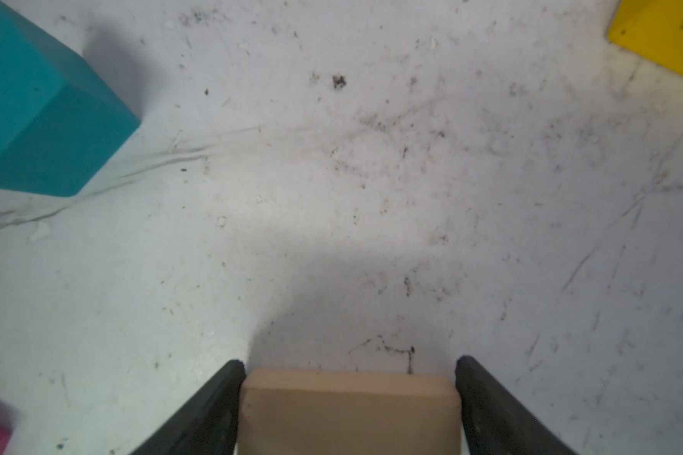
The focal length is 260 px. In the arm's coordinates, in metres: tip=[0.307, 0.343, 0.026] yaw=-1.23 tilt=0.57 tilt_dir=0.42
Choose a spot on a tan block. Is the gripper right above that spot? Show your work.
Tan block: at (310, 415)
Spot straight below the gripper: (345, 371)
Gap right in the image ≈ -0.010 m
Gap up in the image ≈ -0.008 m
Image right, in the arm's axes = (cos(yaw), sin(yaw)) = (cos(-1.23), sin(-1.23)) = (0.334, -0.942)
Image up, in the arm's axes = (-sin(yaw), cos(yaw)) = (0.942, 0.334)
Move = gap right × image right + gap up × image up = -0.010 × (0.334, -0.942) + (-0.008) × (0.942, 0.334) = (-0.011, 0.007) m
Goal = tip + move = (0.307, 0.343) + (-0.011, 0.007) = (0.296, 0.350) m
Distance to move = √((-0.011)² + 0.007²) = 0.013 m
Lined up (within 0.02 m)? 0.013 < 0.02, so yes
